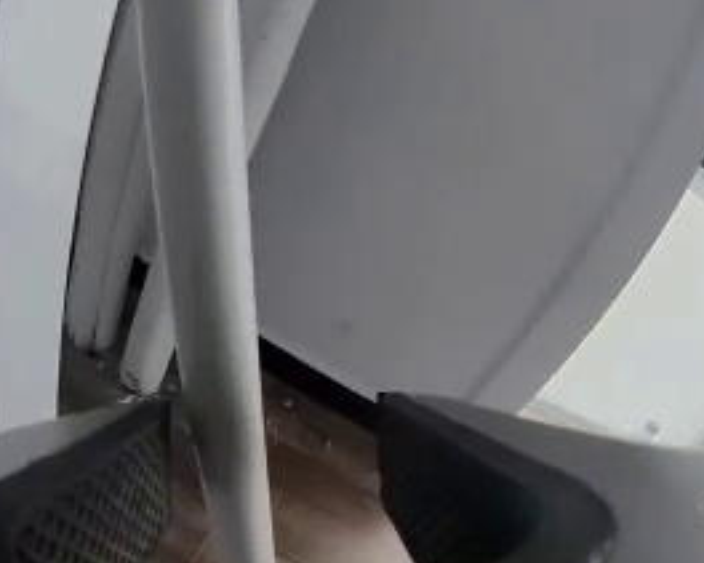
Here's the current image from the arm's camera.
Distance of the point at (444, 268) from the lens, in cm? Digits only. 72.1
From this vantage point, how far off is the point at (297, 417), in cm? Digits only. 85.4
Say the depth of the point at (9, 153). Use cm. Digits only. 9.5
